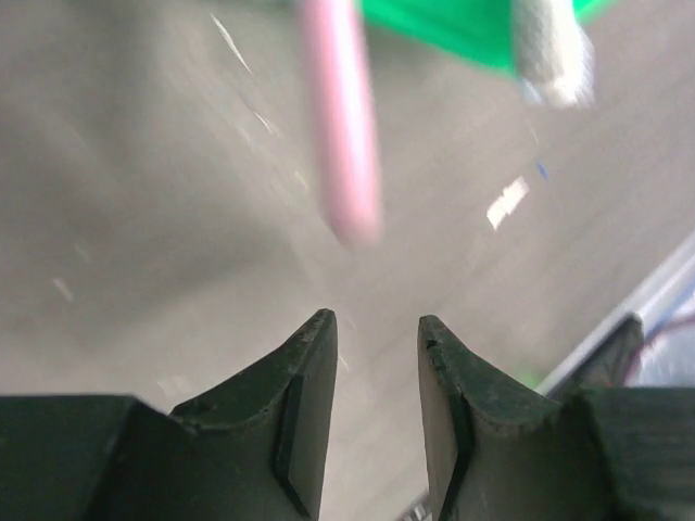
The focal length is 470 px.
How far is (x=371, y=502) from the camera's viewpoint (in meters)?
0.26

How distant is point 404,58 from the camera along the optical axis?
16.9cm

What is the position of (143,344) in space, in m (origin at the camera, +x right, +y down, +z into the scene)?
(-0.065, 0.027, 0.156)

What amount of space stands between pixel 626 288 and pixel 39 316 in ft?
1.18

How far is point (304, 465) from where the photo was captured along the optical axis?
88mm

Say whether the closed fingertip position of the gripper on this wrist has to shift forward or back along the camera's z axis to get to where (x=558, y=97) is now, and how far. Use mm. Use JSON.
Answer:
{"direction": "back", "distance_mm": 21}

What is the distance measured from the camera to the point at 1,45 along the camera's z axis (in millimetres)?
113

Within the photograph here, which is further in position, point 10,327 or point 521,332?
point 521,332

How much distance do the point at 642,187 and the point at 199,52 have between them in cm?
29.0

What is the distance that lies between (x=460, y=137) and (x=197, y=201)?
11.1 centimetres

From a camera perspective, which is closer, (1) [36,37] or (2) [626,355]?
(1) [36,37]

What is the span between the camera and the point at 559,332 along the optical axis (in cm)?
30.5

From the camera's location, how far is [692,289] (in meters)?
0.41

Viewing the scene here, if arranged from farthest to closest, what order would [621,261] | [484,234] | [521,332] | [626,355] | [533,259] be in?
[626,355], [621,261], [521,332], [533,259], [484,234]

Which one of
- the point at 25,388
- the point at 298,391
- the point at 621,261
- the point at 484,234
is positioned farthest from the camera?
the point at 621,261

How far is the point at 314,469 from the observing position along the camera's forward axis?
102 millimetres

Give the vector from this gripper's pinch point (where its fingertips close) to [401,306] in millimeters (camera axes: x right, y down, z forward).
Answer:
(16, 2, 64)

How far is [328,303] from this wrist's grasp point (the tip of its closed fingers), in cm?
4.4

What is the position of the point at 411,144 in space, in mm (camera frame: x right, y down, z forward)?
(25, -46, 184)

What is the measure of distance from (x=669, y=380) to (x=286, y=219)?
47.5cm

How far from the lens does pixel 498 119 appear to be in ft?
0.67

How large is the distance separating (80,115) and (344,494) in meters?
0.20

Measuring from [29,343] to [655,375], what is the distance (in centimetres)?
48.8

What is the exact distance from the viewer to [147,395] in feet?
0.53

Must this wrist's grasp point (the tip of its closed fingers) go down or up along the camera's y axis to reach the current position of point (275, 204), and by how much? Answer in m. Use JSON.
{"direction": "up", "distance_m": 0.038}

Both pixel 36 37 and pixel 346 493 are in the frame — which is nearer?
pixel 36 37

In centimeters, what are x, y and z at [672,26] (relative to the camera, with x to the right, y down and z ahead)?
(18.6, -13.4, 25.3)
